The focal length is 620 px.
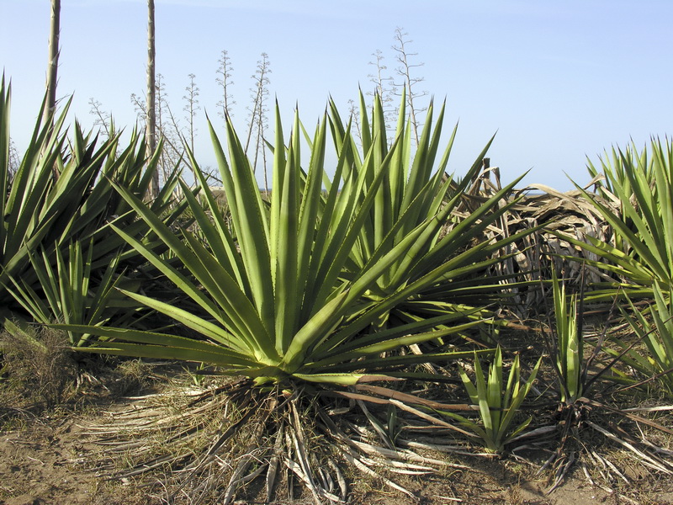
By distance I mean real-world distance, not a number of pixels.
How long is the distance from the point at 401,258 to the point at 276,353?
4.18ft

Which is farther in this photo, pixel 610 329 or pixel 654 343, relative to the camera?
pixel 610 329

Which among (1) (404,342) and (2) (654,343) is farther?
(2) (654,343)

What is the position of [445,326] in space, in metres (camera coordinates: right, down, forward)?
(0.75, 0.51, 4.28)

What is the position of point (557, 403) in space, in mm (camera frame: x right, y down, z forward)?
(1136, 777, 3195)

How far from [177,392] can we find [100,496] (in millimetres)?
888

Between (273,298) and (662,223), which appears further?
(662,223)

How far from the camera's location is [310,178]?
3115 millimetres

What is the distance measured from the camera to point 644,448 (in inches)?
120

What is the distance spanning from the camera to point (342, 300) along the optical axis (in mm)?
2654

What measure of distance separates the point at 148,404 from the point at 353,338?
135cm

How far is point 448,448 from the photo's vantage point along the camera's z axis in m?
3.00

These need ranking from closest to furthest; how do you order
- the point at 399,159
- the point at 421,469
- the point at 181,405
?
the point at 421,469
the point at 181,405
the point at 399,159

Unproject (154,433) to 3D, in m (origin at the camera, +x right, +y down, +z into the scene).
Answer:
(-0.94, 0.93, 3.21)

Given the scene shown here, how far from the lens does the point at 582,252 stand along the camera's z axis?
5262 millimetres

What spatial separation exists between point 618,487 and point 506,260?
8.27 feet

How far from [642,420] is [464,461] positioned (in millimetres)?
873

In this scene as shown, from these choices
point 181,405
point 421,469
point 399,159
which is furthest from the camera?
point 399,159

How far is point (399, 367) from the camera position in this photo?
160 inches

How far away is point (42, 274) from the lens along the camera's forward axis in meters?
4.09

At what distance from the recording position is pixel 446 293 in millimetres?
4301

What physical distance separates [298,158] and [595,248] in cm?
277

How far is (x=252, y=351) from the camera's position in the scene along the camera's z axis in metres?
3.22
